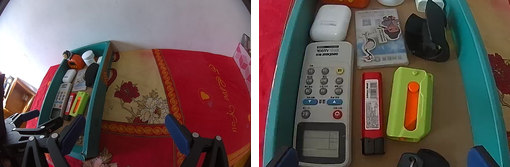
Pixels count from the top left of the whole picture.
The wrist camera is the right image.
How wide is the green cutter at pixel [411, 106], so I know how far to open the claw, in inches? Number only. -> 1.6
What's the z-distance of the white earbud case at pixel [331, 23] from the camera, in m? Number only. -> 0.244
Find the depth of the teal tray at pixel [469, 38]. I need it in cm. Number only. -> 20.3
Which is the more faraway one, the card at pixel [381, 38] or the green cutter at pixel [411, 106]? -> card
